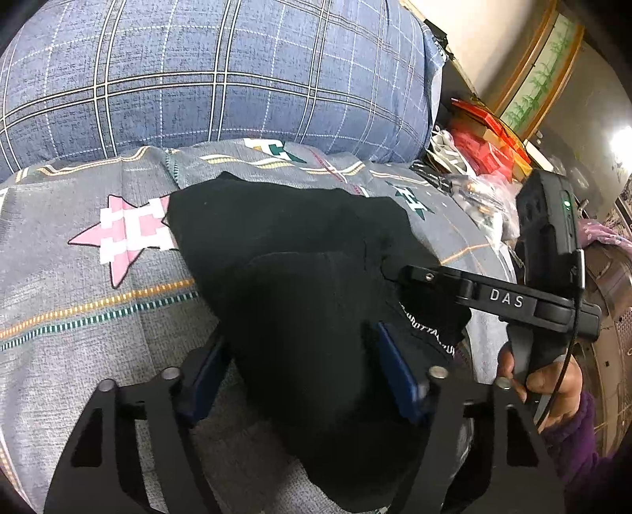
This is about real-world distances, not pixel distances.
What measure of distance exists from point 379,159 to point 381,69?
0.749 feet

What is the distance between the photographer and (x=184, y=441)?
45 millimetres

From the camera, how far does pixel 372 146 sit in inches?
19.53

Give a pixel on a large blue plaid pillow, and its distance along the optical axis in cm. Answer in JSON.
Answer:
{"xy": [205, 79], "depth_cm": 22.7}

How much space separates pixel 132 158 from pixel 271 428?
11.26 inches

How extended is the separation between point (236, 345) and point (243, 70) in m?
0.331

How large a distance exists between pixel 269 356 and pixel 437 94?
0.779 m

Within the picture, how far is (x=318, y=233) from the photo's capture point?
14.4 centimetres

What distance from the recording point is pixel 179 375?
2.72 inches

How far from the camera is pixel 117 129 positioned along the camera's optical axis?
19.8 cm

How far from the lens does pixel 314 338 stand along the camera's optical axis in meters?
0.092

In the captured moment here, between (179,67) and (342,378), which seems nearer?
(342,378)

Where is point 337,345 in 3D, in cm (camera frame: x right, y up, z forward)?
(1.4, -3.5, 9.3)

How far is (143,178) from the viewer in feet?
0.615

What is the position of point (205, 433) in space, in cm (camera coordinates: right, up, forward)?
(-4.9, -8.7, 9.1)

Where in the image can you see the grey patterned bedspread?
[91,316]

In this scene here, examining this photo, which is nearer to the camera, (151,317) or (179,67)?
(151,317)

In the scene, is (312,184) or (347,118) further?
(347,118)

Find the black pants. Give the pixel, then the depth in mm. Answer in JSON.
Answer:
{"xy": [284, 269], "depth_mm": 103}

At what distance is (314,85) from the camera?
0.322 meters
